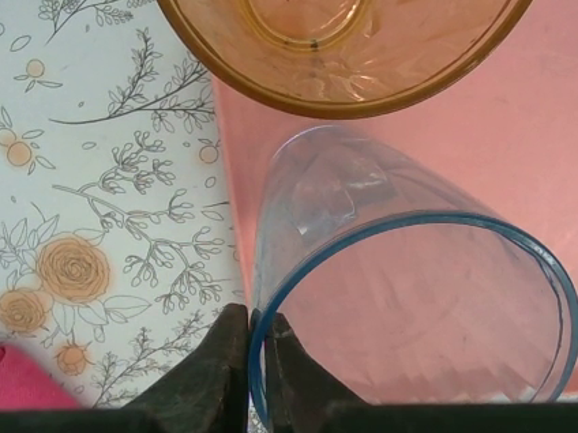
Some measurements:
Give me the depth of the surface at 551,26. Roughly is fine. Somewhere near 25 centimeters.
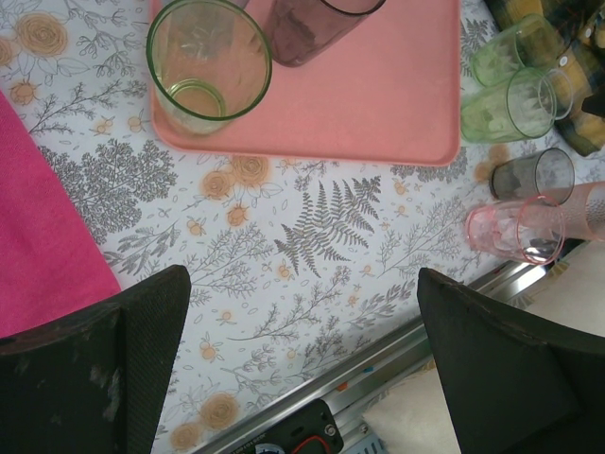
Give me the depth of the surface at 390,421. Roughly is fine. Somewhere near 34 centimeters.
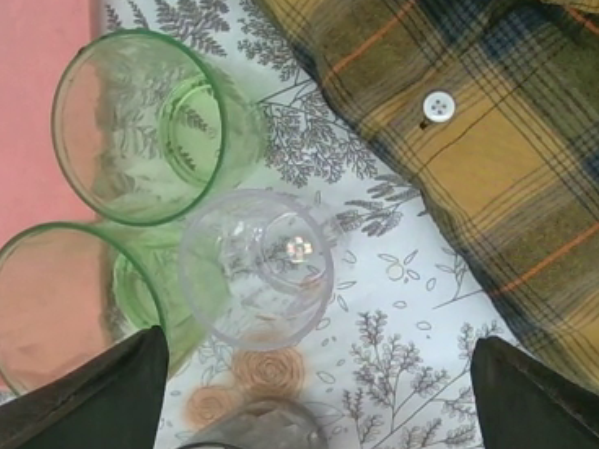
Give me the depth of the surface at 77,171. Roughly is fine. Somewhere near 26 centimeters.
